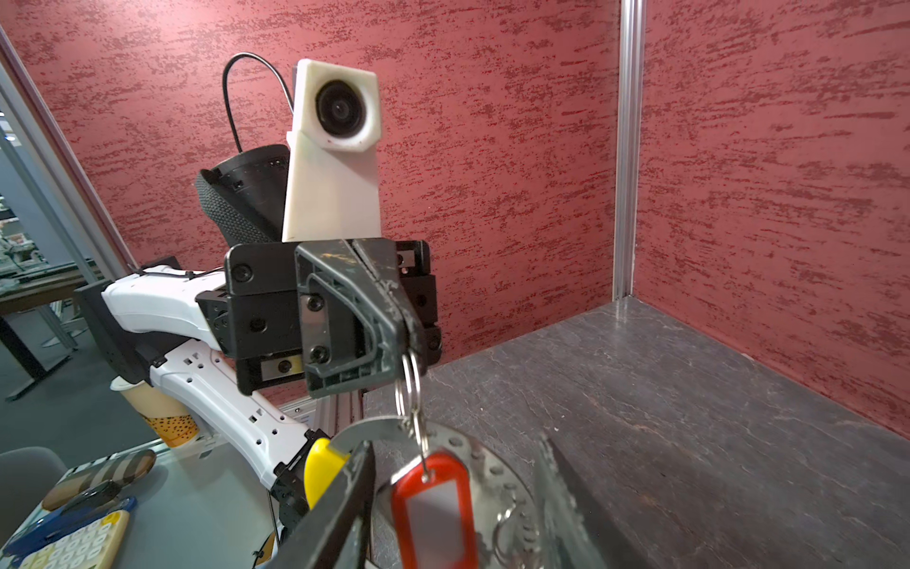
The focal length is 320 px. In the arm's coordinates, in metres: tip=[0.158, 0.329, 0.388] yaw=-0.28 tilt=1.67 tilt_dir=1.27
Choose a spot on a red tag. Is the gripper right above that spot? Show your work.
Red tag: pixel (432, 512)
Where the gripper would land: (445, 458)
Error right in the image ≈ -0.003 m
Error up in the image ≈ -0.013 m
Image right, in the arm's axes = (cos(yaw), sin(yaw)) = (cos(-0.28), sin(-0.28)) = (0.961, -0.276)
Image up, in the arm's axes = (-sin(yaw), cos(yaw)) = (0.276, 0.961)
Move = error right × image right + error up × image up = -0.003 × (0.961, -0.276) + (-0.013) × (0.276, 0.961) = (-0.006, -0.012) m
New position = tip + move = (0.158, 0.329) + (-0.006, -0.012) = (0.152, 0.317) m
Distance to move = √((-0.006)² + (-0.012)²) = 0.013 m
Lined up (within 0.02 m)? 0.013 < 0.02, so yes
